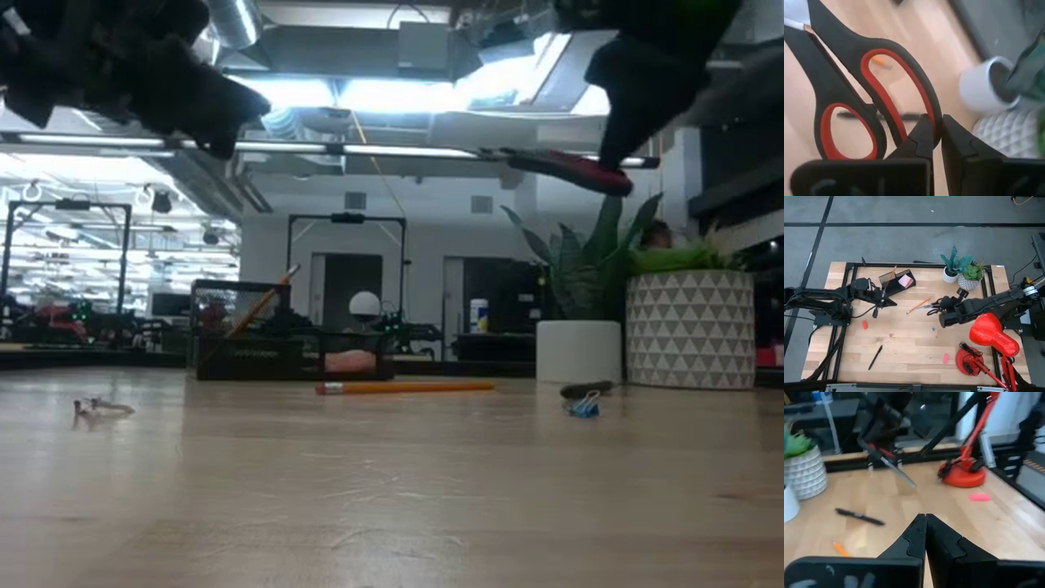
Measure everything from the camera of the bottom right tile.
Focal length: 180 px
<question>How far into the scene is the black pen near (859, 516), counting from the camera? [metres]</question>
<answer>0.416</answer>
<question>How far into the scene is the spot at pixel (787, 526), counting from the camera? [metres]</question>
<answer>0.395</answer>
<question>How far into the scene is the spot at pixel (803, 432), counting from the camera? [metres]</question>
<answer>0.826</answer>
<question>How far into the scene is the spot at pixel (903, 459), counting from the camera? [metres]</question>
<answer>0.670</answer>
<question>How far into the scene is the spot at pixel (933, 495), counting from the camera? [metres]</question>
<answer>0.504</answer>
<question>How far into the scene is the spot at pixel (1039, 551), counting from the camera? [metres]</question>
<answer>0.345</answer>
